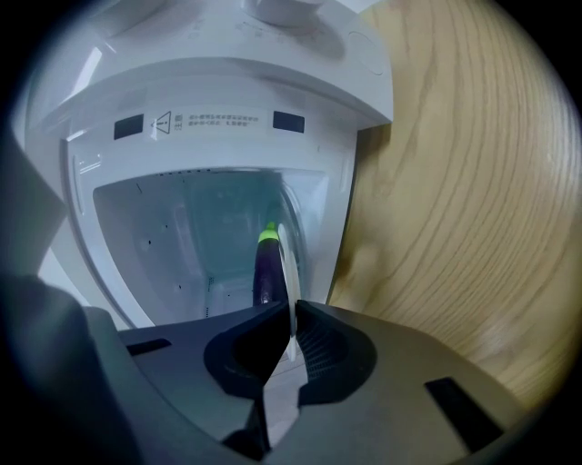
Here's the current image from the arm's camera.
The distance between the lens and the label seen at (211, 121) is 60 mm.
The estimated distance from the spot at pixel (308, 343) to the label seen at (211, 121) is 163 mm.
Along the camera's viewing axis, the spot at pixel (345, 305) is 176 mm out.
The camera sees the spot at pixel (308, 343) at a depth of 86 mm.
